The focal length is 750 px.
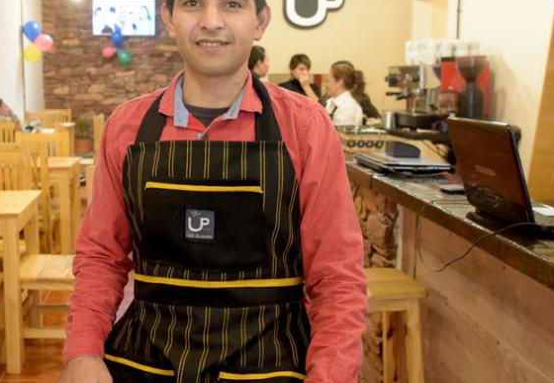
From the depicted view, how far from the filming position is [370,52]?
810 centimetres

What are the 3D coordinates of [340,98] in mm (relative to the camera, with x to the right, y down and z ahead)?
(488, -716, 5786)

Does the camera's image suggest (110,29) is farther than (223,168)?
Yes

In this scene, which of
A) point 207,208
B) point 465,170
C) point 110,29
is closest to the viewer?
point 207,208

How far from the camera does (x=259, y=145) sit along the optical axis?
1.43 metres

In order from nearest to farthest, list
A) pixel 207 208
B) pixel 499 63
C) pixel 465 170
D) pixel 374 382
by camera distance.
1. pixel 207 208
2. pixel 465 170
3. pixel 374 382
4. pixel 499 63

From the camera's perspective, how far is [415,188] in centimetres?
231

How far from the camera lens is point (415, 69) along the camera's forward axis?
629cm

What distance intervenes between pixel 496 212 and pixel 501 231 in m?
0.12

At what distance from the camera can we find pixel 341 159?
4.84 feet

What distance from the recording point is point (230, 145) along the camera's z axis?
1.41 m

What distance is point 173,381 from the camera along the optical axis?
132cm

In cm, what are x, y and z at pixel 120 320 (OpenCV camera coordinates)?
(-32, 26, 150)

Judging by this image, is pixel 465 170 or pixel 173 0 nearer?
pixel 173 0

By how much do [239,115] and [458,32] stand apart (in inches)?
227

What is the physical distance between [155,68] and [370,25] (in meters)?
5.37

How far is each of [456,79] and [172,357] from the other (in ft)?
16.3

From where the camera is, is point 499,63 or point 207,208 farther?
point 499,63

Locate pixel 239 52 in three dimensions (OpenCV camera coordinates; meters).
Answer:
(-0.07, -0.27, 1.45)

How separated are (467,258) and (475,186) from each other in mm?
372

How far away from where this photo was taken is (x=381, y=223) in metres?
2.84

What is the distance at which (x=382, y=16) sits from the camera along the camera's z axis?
806cm

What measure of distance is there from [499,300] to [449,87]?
13.8 ft
